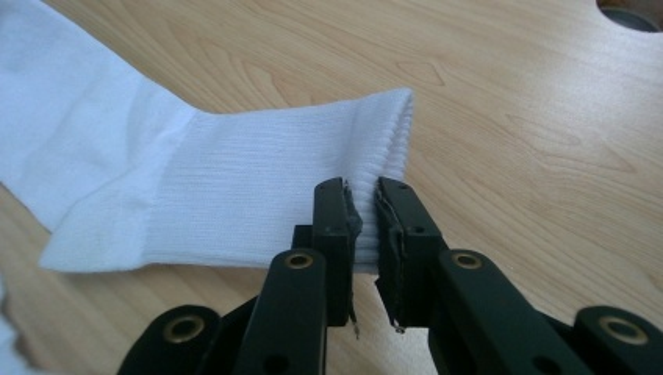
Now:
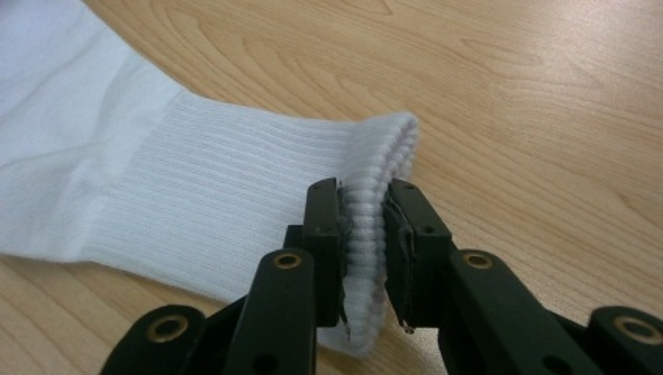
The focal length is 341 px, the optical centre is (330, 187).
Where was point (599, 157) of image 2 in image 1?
[630, 237]
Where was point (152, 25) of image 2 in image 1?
[231, 77]
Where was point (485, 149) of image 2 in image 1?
[526, 220]
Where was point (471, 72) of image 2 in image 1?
[515, 147]
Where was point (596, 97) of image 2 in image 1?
[629, 180]
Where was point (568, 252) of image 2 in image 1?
hidden
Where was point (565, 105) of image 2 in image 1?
[600, 185]
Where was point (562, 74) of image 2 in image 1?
[597, 155]
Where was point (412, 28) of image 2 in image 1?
[462, 101]
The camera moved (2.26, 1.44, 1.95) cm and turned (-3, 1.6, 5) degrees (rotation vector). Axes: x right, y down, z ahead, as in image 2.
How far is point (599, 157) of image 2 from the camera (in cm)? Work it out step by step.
Match in image 1: (630, 237)
Lens distortion: small
With the camera's turn undone = (630, 237) rotated by (3, -1.6, -5) degrees = (615, 193)
Disparity in y = 193 - 157 = 36 px
Pixels from centre = 193 - 187 = 6 px
Depth = (focal length × move down - pixels from centre × move ahead) / disparity = (341 × 1.44 - 6 × 1.95) / 36 = (491.04 - 11.7) / 36 = 479.34 / 36 = 13.3 cm
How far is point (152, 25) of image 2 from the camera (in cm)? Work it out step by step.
Match in image 1: (231, 77)
Lens distortion: small
With the camera's turn undone = (231, 77) rotated by (3, -1.6, -5) degrees = (208, 66)
Disparity in x = 208 - 152 = 56 px
Pixels from centre = 208 - 330 = -122 px
Depth = (focal length × move right - pixels from centre × move ahead) / disparity = (341 × 2.26 - (-122) × 1.95) / 56 = (770.66 - (-237.9)) / 56 = 1008.56 / 56 = 18.0 cm
